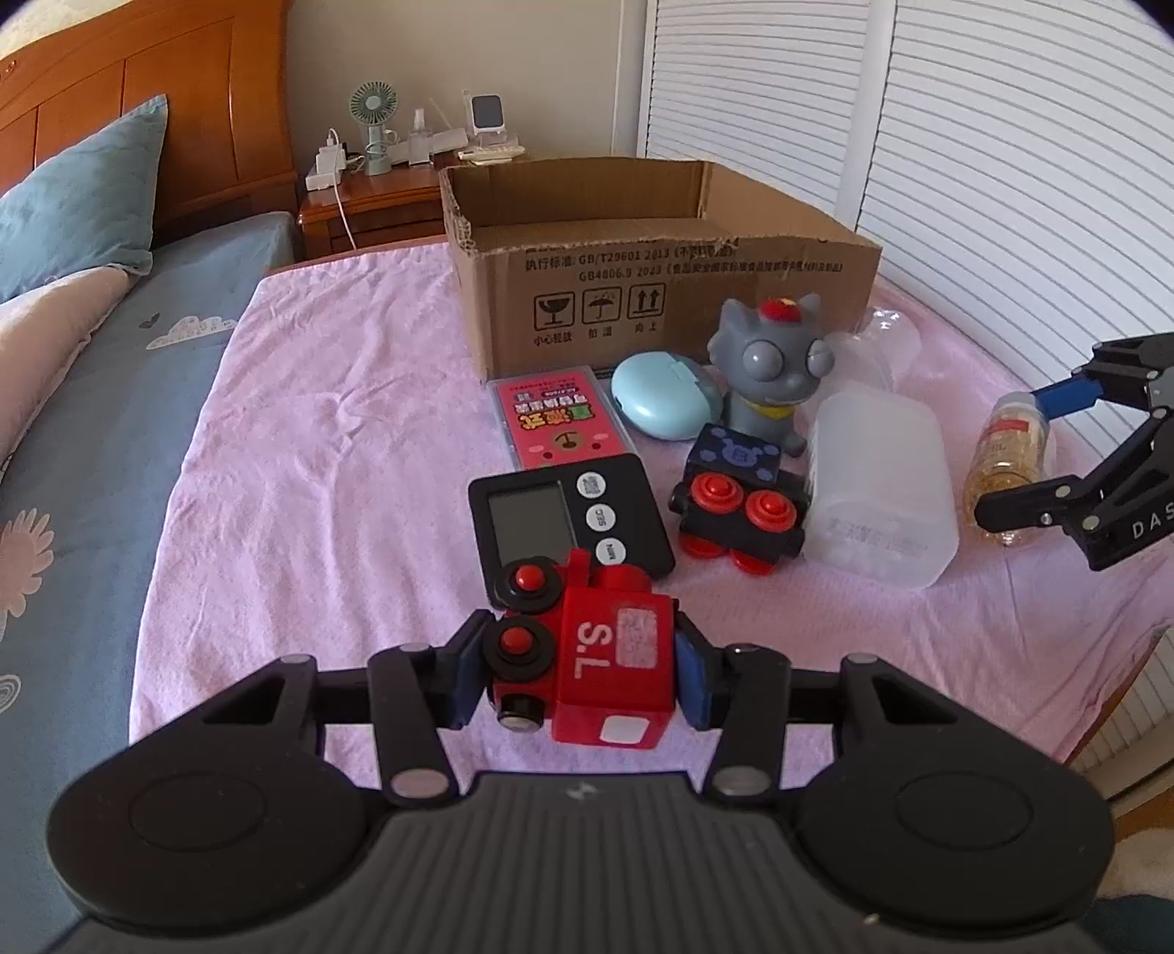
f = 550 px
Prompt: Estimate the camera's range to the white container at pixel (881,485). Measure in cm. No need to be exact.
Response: 18 centimetres.

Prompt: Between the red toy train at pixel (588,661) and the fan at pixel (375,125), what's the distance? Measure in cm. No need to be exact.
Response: 116 centimetres.

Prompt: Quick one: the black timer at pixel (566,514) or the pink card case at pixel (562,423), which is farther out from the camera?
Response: The pink card case.

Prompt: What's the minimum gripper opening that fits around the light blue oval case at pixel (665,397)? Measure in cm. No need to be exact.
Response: 6 centimetres.

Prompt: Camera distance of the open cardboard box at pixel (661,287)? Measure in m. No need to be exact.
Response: 0.26 metres.

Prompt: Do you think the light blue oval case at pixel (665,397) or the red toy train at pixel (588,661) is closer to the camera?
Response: The red toy train.

